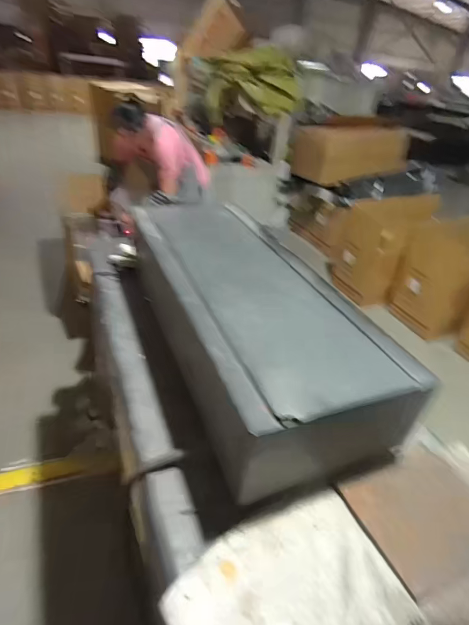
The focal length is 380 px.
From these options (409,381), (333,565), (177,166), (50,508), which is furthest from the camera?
(177,166)

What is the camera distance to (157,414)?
2.323 ft

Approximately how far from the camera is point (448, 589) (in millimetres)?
499

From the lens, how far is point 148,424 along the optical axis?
0.683 meters

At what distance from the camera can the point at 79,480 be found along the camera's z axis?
167.9 centimetres

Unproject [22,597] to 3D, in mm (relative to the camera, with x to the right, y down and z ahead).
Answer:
(-746, 1004, 1334)

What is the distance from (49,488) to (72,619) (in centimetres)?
49.6

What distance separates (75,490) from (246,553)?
4.688 ft

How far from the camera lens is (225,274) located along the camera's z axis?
0.824m

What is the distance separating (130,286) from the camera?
103.4 cm

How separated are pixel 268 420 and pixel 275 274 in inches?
15.87

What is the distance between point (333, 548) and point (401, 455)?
0.711ft

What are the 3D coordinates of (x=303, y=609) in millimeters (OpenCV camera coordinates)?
(84, 363, 464)

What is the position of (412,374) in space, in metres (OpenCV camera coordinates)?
(0.271, 0.094, 0.579)

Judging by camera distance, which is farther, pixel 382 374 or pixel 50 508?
pixel 50 508

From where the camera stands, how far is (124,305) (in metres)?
0.971

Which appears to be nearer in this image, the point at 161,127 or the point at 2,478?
the point at 2,478

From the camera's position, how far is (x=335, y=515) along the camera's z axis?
56.6cm

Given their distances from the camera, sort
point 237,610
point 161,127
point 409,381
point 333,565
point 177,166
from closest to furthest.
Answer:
point 237,610
point 333,565
point 409,381
point 161,127
point 177,166

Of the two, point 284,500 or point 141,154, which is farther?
point 141,154

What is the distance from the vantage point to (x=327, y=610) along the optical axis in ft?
1.528

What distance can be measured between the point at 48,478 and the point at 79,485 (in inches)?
5.54

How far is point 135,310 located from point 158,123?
1.593m
